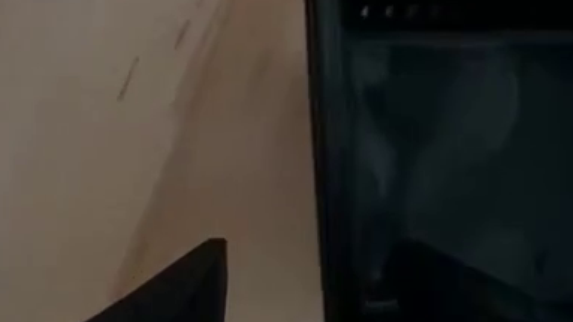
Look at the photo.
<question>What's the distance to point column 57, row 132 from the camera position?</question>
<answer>Depth: 15.6 cm.</answer>
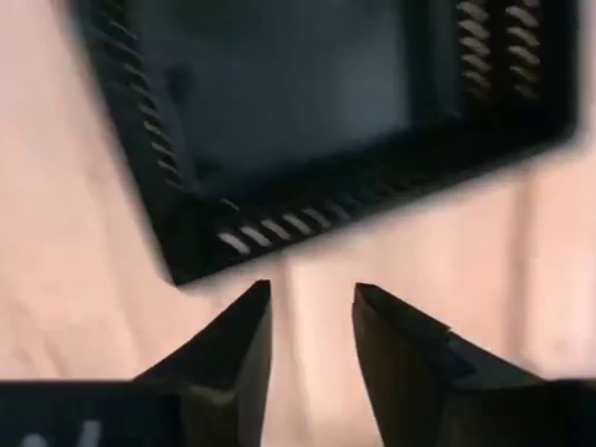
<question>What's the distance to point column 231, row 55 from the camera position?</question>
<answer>Depth: 18.3 cm.</answer>
